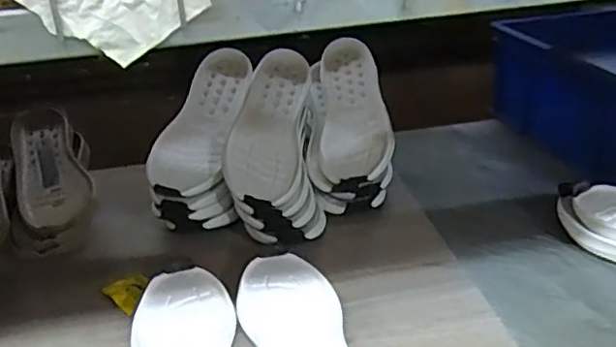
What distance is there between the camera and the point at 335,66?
3.157ft

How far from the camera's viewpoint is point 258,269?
0.72m

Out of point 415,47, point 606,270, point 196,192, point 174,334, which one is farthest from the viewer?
point 415,47

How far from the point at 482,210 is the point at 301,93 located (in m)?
0.31

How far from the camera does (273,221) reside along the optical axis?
0.78 meters

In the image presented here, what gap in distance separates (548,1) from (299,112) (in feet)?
1.72

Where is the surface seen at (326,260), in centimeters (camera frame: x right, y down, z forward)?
(2.3, 10.5, 74.6)

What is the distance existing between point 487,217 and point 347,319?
0.30 metres

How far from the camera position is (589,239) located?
29.35 inches

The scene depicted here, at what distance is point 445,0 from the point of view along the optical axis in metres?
0.38

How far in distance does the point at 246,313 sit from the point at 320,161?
27.9 centimetres

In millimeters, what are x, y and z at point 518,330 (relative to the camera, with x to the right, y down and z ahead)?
(218, 162, 637)

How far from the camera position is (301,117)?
90.2cm

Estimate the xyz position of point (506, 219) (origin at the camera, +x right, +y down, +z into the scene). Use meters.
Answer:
(0.271, 0.063, 0.841)

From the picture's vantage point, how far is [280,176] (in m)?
0.81

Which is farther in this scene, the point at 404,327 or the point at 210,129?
the point at 210,129

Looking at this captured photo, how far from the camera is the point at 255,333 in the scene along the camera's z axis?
24.94 inches

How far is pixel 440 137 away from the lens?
43.24 inches

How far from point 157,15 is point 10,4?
78 millimetres

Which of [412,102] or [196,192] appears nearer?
[196,192]

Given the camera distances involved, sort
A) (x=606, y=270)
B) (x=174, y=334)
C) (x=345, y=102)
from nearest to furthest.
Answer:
(x=174, y=334), (x=606, y=270), (x=345, y=102)

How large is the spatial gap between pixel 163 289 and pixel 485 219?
1.447ft
